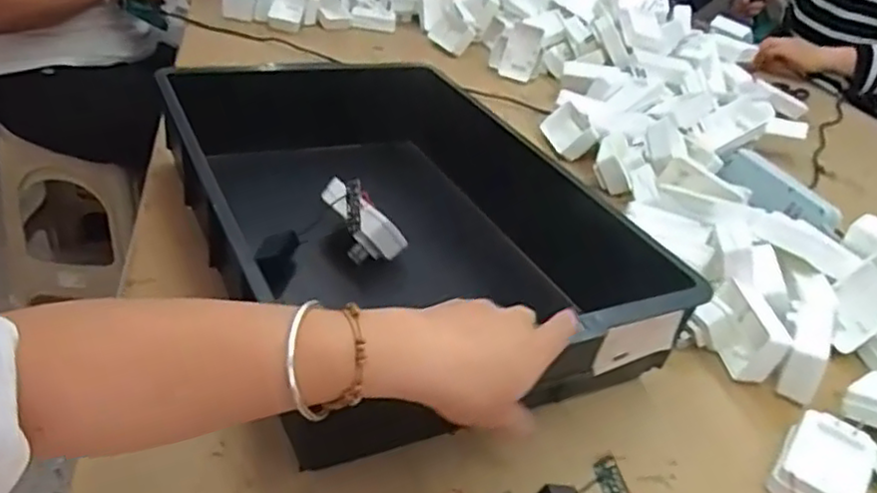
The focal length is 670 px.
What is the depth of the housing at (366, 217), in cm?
61.5
